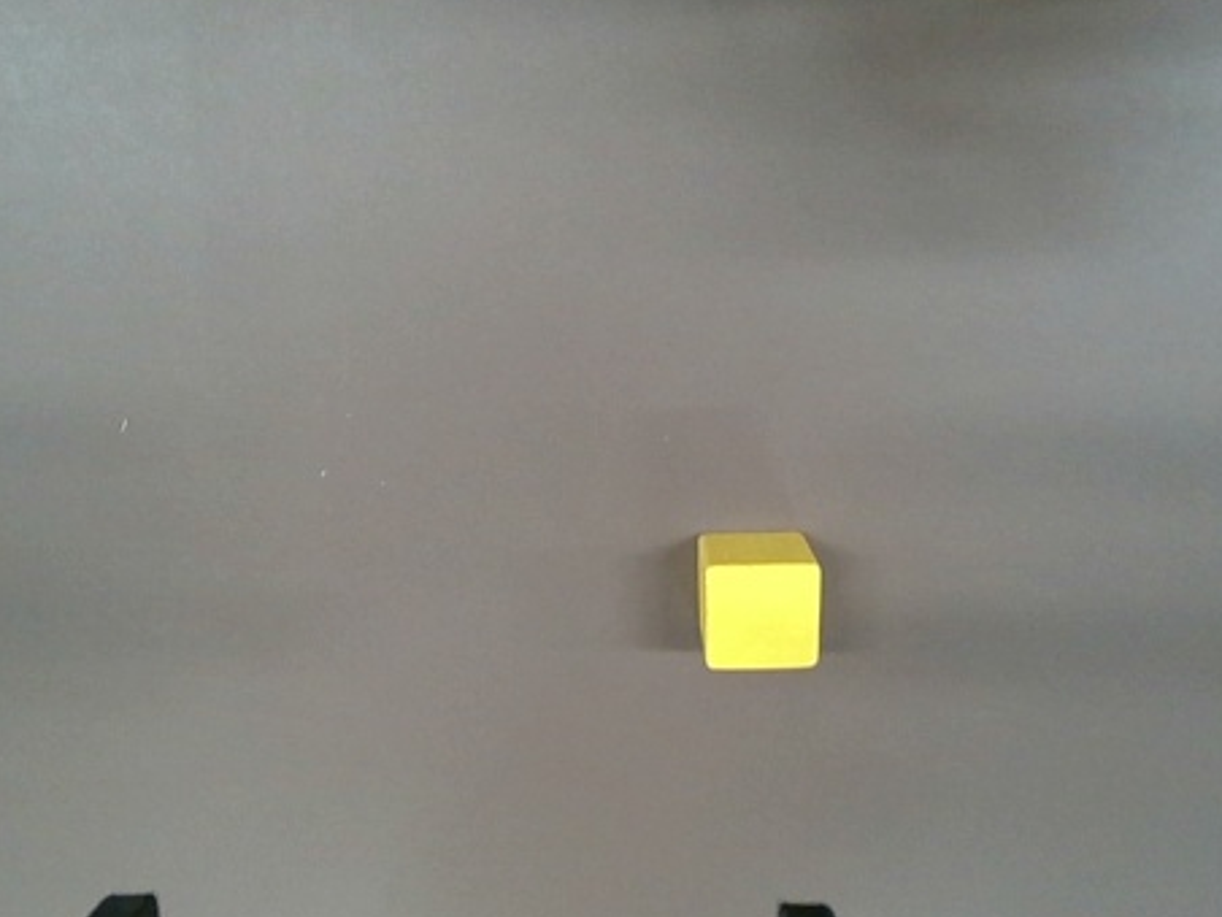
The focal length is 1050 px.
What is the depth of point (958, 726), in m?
0.520
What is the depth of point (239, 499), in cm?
51.0
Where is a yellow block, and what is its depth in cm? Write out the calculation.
Position in the image: (761, 582)
Endpoints: (759, 534), (759, 669)
Apparent size = 669 − 534 = 135 px
True size ≈ 6.2 cm
Distance from the camera = focal length × true size ÷ apparent size = 1050 × 6.2 ÷ 135 = 48.2 cm
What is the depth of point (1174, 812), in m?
0.526
